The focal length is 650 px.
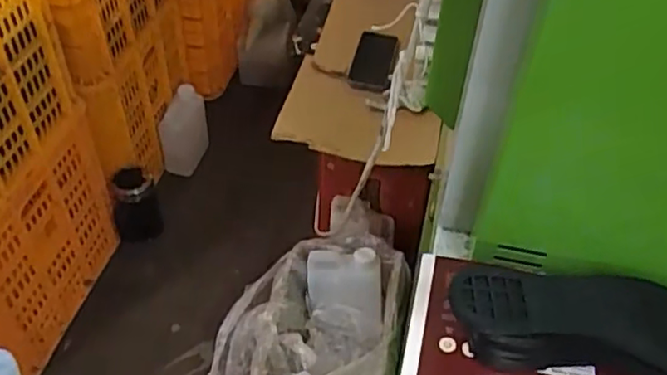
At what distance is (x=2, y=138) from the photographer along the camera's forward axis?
3.562 ft

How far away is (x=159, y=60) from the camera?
5.366ft

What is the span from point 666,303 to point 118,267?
4.561 ft

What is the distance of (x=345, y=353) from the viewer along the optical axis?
3.891ft

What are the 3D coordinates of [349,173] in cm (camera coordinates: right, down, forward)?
(3.3, -2.8, 132.9)

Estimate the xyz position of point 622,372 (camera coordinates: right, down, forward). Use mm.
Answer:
(211, 135, 465)

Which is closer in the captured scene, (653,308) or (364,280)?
(653,308)

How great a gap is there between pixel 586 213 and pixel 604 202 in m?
0.019

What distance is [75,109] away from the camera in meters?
1.327

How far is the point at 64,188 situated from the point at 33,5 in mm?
371

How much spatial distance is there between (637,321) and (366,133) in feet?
2.812

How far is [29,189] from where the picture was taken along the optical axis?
1172 mm

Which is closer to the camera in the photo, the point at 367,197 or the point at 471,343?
the point at 471,343

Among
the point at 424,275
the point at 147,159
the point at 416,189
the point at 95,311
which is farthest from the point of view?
the point at 147,159

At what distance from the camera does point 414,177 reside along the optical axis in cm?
132.7

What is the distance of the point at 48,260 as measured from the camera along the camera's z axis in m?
1.283

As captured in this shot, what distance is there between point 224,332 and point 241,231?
56.6 cm

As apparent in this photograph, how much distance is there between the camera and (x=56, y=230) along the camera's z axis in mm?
1301

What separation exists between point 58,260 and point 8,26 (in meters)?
0.478

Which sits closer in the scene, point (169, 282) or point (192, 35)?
point (169, 282)

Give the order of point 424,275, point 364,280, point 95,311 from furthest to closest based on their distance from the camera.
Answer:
point 95,311, point 364,280, point 424,275

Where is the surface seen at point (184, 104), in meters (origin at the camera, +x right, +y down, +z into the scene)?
(-0.374, -0.211, 1.663)

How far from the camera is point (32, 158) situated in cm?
116.8
